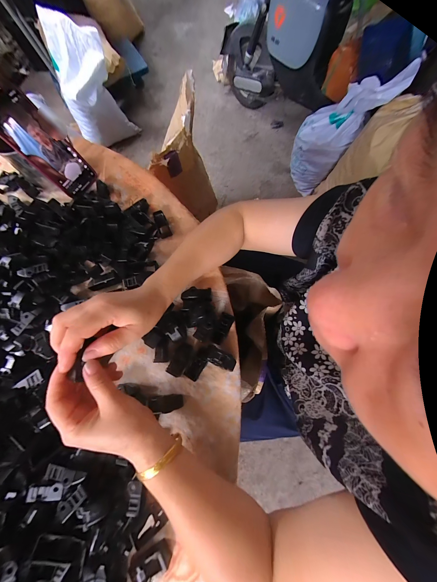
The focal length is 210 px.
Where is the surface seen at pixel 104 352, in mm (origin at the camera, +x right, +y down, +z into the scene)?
(-122, 66, 224)

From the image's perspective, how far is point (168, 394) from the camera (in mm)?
311

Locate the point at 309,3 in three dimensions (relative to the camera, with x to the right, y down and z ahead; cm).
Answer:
(39.7, -125.4, 91.2)

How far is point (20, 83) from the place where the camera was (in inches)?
52.81

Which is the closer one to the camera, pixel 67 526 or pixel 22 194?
pixel 67 526

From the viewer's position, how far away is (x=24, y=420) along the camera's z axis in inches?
10.98

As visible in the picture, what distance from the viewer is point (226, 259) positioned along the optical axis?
0.365 m

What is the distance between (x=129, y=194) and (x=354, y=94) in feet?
4.245

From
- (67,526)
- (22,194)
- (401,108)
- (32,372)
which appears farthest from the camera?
(401,108)

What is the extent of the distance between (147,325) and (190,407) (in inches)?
5.80

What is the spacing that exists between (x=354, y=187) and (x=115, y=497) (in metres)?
0.463

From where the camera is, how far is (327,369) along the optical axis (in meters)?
0.286

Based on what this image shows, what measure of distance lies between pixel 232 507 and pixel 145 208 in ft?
1.512

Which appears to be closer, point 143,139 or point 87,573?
point 87,573

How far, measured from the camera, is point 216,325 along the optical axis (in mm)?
321

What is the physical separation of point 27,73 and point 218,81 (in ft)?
4.002

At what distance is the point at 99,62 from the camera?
2.980 feet

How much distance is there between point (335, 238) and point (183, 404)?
12.03 inches

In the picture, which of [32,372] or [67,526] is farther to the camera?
[32,372]

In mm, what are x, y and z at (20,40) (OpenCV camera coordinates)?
(-1062, -1344, 1123)

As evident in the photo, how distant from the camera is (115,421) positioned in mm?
208

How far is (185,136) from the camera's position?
0.654 meters

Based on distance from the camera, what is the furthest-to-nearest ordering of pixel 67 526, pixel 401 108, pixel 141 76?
pixel 141 76
pixel 401 108
pixel 67 526
